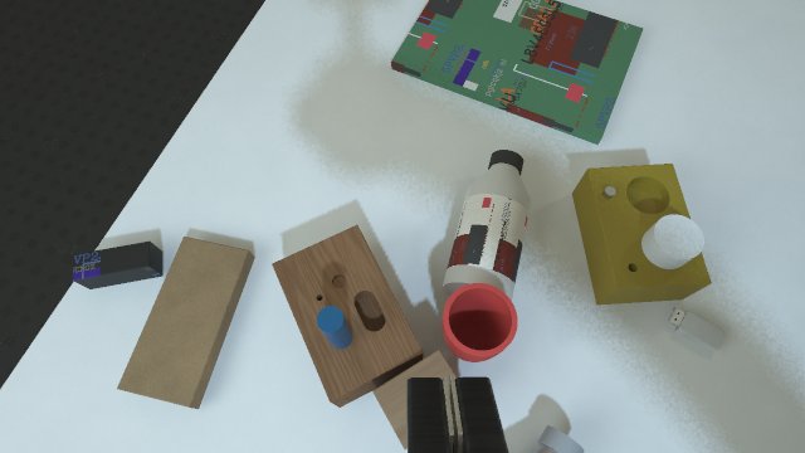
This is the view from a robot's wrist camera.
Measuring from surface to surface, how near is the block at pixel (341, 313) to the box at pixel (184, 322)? 1.4 inches
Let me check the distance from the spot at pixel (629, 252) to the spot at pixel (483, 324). 5.1 inches
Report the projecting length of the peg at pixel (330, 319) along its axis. 2.2 inches
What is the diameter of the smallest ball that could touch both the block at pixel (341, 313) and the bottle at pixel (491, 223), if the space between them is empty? 1.6 inches
